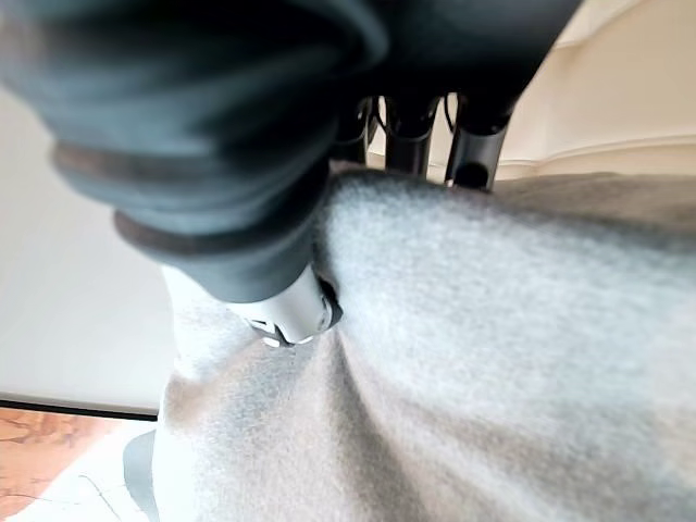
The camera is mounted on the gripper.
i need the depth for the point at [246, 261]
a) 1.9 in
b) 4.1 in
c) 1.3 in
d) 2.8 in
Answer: d
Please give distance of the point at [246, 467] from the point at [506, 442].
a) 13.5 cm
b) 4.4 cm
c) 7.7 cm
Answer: c
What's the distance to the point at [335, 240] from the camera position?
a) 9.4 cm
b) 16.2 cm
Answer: a
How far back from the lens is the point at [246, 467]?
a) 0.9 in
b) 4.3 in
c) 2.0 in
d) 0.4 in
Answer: b
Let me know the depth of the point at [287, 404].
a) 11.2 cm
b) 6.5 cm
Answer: a
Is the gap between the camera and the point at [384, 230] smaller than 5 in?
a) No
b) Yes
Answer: b
